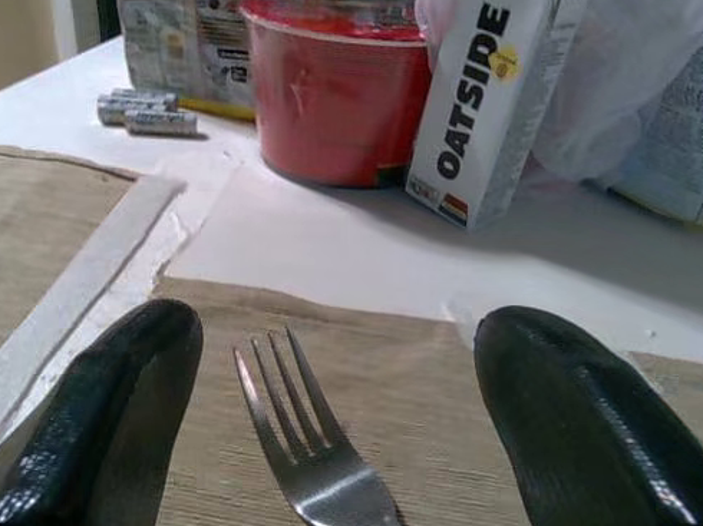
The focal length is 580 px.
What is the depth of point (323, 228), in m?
0.283
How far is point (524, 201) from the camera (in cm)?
31.8
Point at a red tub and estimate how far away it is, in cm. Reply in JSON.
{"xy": [335, 95], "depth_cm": 28.7}
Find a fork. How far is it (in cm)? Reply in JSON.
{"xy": [323, 475], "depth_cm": 16.3}
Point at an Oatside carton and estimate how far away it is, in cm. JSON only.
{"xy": [491, 89], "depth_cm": 25.3}
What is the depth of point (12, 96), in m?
0.404
